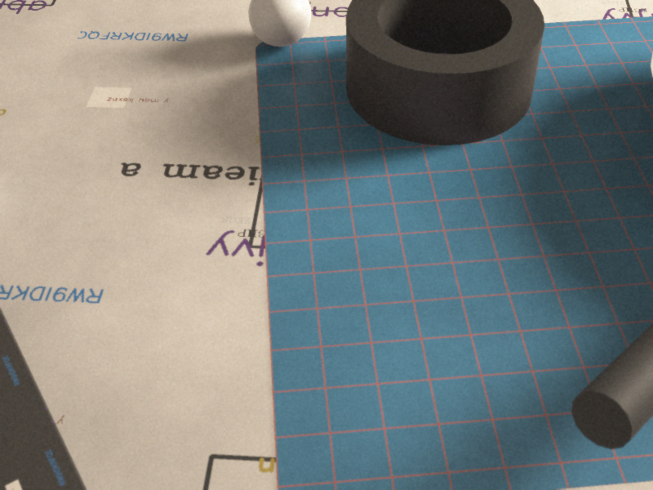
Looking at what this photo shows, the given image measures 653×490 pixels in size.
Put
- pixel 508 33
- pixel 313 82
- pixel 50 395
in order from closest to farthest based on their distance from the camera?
pixel 50 395, pixel 508 33, pixel 313 82

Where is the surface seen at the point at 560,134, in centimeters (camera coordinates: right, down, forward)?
(13.3, -6.3, 50.3)

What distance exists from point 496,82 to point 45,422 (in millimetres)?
287

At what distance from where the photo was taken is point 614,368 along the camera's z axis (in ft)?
0.98

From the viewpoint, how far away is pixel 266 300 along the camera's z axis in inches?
16.48

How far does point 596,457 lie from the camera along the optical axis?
0.36m

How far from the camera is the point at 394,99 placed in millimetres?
485

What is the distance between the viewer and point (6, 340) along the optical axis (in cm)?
35.7

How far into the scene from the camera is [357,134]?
0.51m

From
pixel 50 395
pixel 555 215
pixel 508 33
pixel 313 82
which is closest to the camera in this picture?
pixel 50 395

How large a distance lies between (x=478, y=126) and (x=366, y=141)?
0.208 ft

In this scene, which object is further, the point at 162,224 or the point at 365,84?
the point at 365,84

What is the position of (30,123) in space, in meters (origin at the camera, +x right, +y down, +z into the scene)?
(-0.173, -0.071, 0.519)

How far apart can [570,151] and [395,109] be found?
0.329ft

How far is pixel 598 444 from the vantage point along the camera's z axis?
297 mm

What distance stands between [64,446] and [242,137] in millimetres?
233

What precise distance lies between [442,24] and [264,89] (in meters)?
0.12

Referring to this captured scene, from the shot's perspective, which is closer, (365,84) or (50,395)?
(50,395)

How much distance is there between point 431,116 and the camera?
1.588 feet

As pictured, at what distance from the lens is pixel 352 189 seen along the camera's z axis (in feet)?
1.55

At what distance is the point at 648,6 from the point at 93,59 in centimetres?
37.1

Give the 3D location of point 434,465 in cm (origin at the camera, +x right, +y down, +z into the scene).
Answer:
(4.3, 8.8, 35.5)
